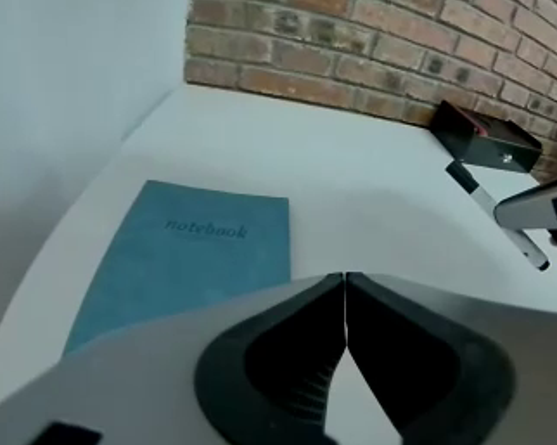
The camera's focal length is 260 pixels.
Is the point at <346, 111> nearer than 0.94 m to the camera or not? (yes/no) yes
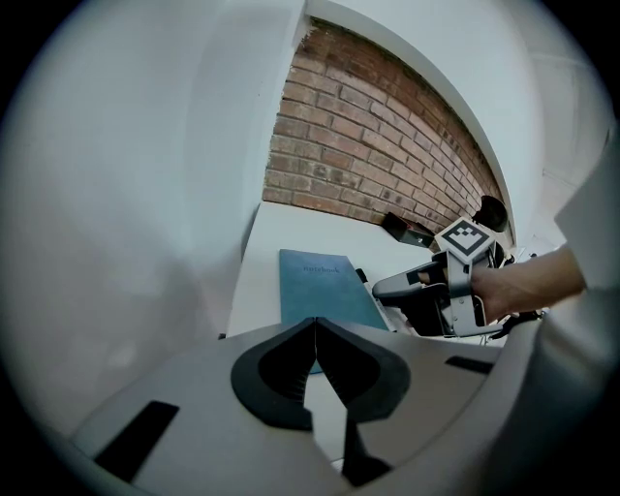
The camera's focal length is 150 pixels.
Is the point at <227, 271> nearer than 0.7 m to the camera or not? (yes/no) yes
